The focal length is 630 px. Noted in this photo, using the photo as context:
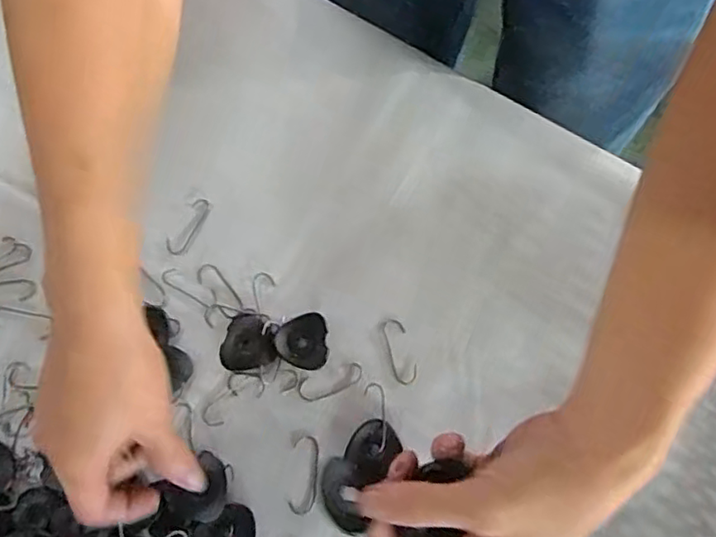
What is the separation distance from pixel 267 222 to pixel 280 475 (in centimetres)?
16.5

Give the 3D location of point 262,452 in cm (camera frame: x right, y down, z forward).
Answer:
(-5.8, 11.2, 37.9)

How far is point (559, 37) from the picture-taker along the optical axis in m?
0.456

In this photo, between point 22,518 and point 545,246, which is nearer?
point 22,518

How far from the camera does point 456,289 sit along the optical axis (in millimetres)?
417

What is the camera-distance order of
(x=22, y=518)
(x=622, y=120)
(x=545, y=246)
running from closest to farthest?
(x=22, y=518) → (x=545, y=246) → (x=622, y=120)

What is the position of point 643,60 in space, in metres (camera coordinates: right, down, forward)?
(0.204, -0.148, 0.460)

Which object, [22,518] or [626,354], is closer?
[626,354]

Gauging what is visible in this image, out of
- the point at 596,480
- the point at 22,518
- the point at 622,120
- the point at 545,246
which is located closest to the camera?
the point at 596,480

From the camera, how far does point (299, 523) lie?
1.213 ft

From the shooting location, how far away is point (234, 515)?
0.368 meters

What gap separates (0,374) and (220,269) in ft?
0.498

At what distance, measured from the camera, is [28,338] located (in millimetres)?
399

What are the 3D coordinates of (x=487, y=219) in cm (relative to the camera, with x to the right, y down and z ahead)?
(8.9, -3.3, 43.7)

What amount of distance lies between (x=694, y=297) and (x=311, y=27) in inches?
13.19

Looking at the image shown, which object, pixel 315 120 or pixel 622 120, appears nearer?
pixel 315 120

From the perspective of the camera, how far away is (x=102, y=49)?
25.7 cm

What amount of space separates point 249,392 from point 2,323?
0.550 ft

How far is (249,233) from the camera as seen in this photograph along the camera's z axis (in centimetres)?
42.5

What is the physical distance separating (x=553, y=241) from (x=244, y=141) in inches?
8.78

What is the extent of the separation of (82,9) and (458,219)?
267mm

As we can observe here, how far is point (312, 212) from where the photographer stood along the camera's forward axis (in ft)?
1.409

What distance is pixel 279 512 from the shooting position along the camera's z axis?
371 mm
